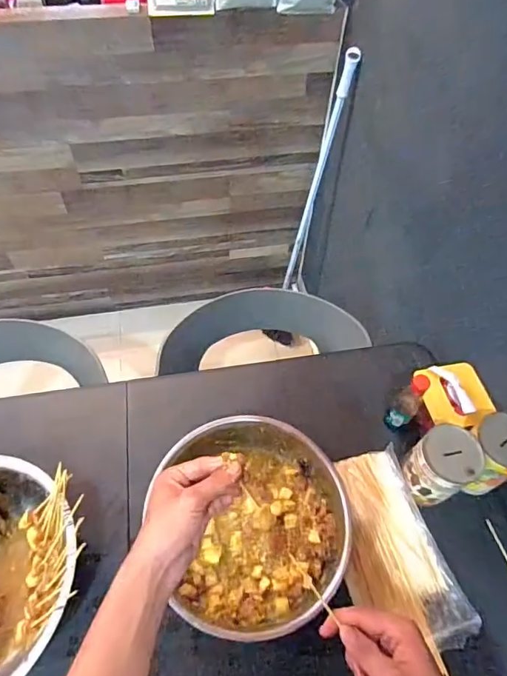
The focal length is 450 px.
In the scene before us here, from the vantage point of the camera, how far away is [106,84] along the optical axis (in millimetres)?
1106

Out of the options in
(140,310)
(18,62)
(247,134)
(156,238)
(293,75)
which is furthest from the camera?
(140,310)

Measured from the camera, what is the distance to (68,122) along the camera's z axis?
115.3 cm

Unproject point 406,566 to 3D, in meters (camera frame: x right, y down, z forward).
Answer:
(0.224, 0.331, 0.681)

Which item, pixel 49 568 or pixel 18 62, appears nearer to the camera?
pixel 49 568

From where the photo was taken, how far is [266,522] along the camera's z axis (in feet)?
2.289

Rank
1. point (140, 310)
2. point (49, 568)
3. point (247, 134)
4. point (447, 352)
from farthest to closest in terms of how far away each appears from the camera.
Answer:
point (140, 310), point (247, 134), point (447, 352), point (49, 568)

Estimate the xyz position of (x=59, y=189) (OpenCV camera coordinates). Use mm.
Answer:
(-588, -452, 1318)

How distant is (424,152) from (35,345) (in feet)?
2.888

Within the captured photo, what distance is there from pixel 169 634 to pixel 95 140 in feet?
3.804

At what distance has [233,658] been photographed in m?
0.675

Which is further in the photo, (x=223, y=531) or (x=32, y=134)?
(x=32, y=134)

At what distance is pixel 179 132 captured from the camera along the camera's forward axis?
1.251 meters

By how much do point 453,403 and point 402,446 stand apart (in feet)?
0.375

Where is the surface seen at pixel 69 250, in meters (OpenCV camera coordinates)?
(-0.638, -0.306, 1.519)

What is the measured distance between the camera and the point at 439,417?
728mm

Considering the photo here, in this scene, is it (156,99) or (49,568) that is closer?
(49,568)

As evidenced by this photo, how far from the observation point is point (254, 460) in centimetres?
74.6

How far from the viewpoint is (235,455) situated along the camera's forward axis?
0.455 metres

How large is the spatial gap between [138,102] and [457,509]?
1187 mm

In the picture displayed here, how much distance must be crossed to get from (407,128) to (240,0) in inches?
19.84

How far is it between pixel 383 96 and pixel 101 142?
0.763 meters

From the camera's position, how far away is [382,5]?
2.930ft
